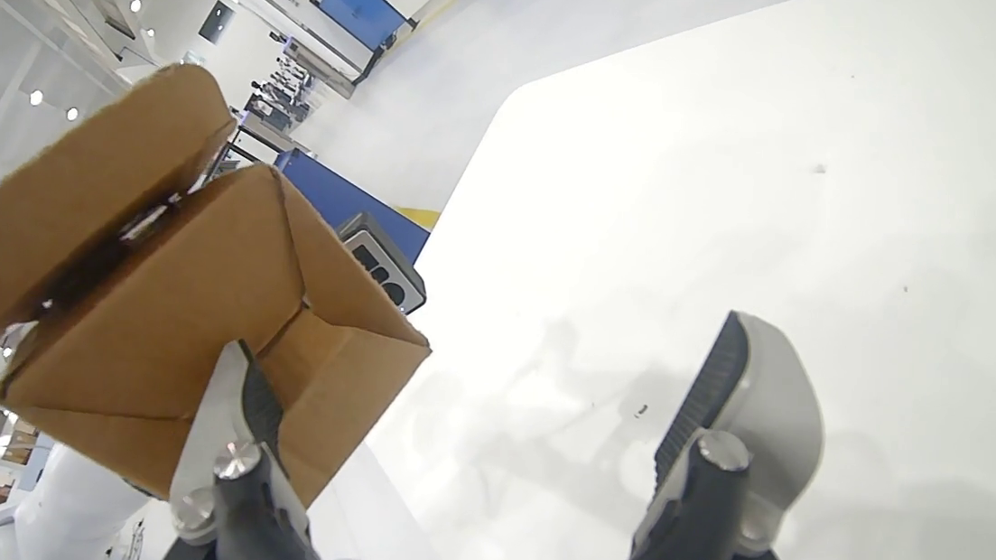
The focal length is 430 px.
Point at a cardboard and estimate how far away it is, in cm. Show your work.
Position in the image: (110, 372)
Endpoints: (45, 430), (315, 211)
Size in the image = √((315 - 45)² + (430 - 211)²) = 348 px
Real size ≈ 8.4 cm
Depth = focal length · real size / size in the image = 430 · 8.4 / 348 = 10.4 cm
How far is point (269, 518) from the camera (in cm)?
7.0
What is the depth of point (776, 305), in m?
0.277
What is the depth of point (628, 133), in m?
0.451
